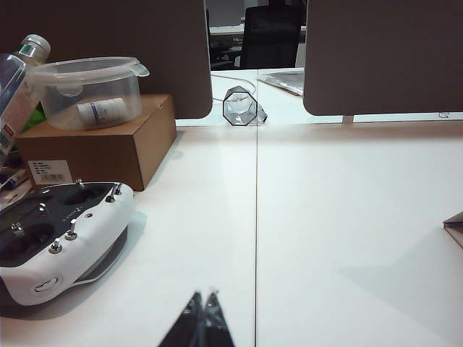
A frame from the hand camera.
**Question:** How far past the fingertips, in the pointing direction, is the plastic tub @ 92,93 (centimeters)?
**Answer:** Looks like 39.1 cm.

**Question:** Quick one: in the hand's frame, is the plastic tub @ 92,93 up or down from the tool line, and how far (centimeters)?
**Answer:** Move the gripper 4.5 cm down.

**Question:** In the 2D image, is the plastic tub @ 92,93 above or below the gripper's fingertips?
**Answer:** In the 2D image, the plastic tub @ 92,93 is above the gripper's fingertips.

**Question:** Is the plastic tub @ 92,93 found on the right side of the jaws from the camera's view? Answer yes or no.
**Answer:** no

